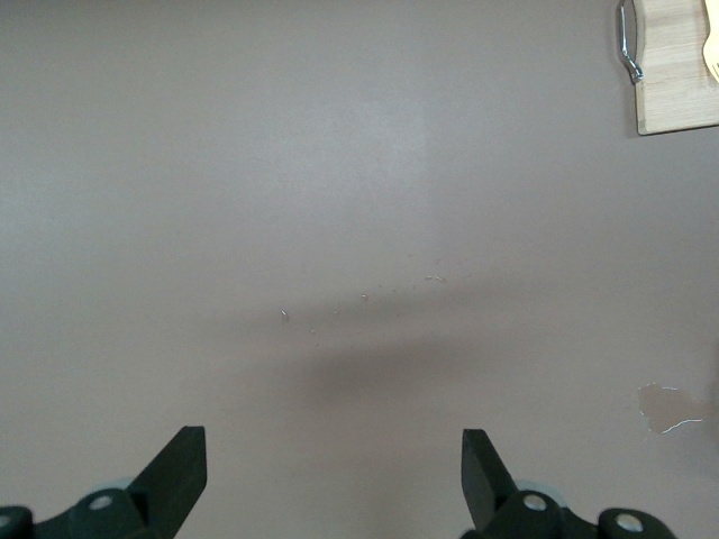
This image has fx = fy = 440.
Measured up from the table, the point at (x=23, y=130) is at 0 centimetres.
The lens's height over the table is 54 centimetres.
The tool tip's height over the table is 38 centimetres.
